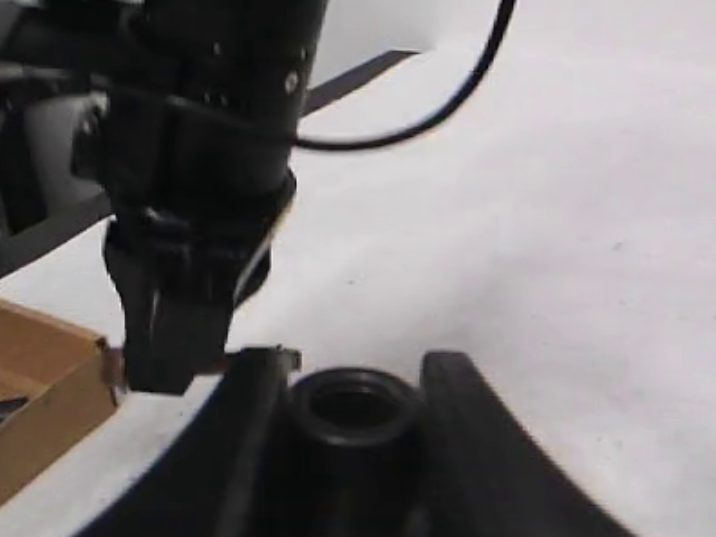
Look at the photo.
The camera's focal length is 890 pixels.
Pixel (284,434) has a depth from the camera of 10.6 cm.
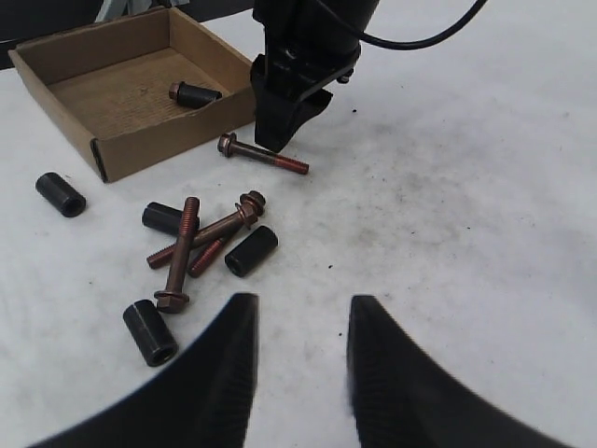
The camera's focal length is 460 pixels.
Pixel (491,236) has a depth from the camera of 32.9 cm.
